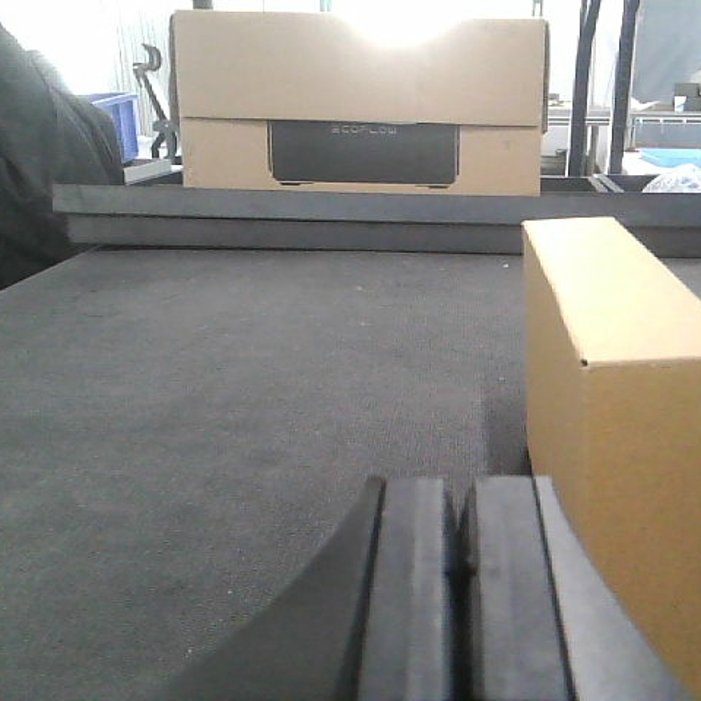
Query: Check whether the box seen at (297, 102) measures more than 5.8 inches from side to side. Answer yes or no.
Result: Yes.
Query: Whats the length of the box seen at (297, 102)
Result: Roughly 18.3 inches.
